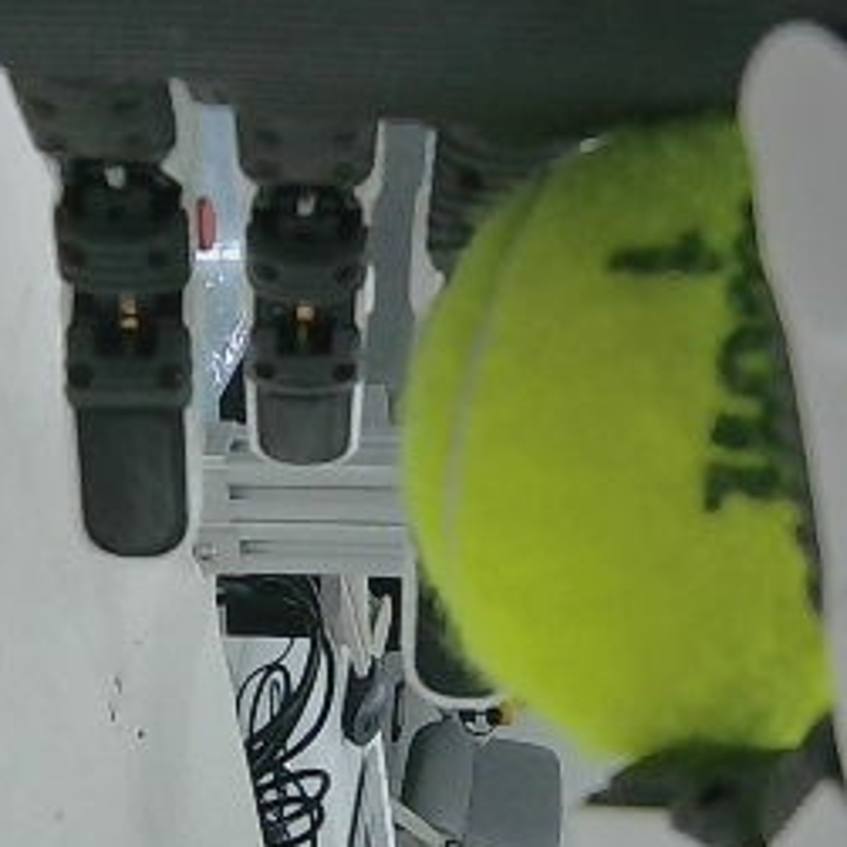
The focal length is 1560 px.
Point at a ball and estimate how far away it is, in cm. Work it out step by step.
Position in the image: (615, 443)
Endpoints: (556, 163), (645, 760)
Span in the image = sqrt((645 - 556)^2 + (760 - 163)^2) = 604 px
True span: about 4.5 cm
Depth = focal length * true span / span in the image = 1560 * 4.5 / 604 = 11.6 cm
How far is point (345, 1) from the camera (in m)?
0.092
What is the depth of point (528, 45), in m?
0.096
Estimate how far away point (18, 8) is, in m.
0.095
